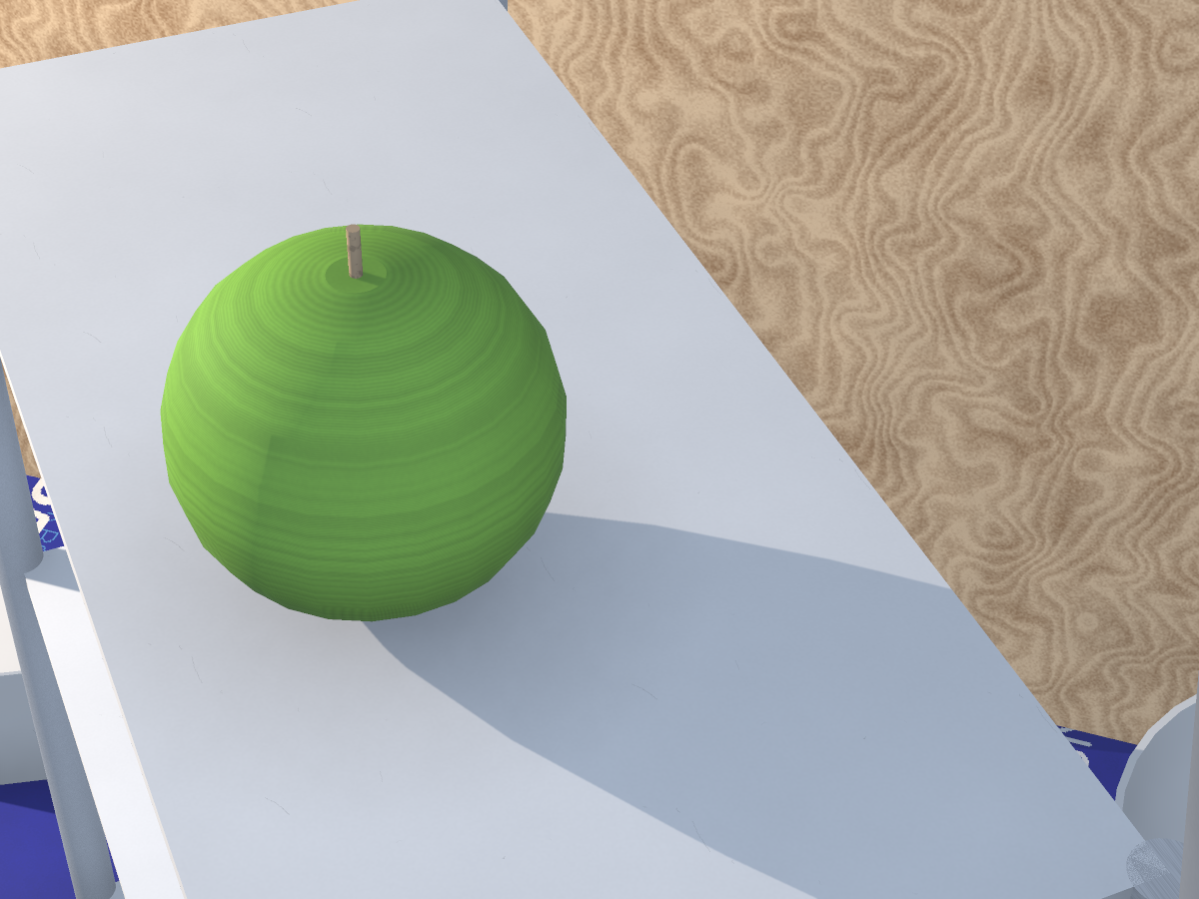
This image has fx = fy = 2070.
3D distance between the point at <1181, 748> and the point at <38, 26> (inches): 30.9
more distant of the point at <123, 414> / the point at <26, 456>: point at <26, 456>
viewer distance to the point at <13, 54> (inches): 48.7
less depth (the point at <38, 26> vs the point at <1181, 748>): point at <1181, 748>
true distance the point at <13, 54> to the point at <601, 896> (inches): 39.2
